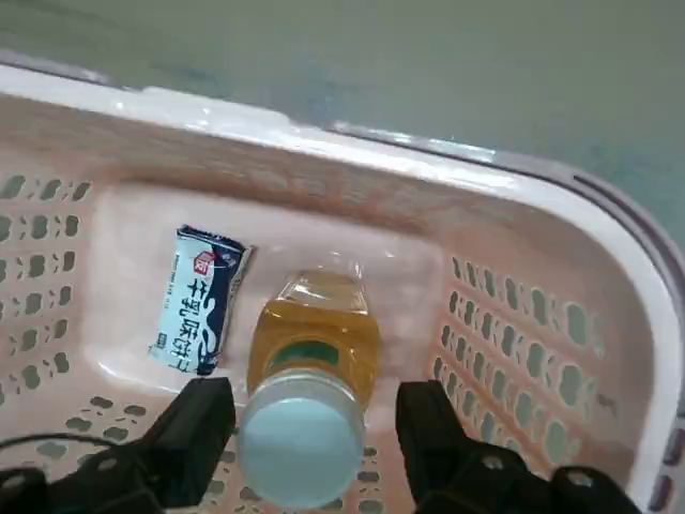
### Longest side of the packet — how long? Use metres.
0.089 m.

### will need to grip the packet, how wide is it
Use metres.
0.040 m.

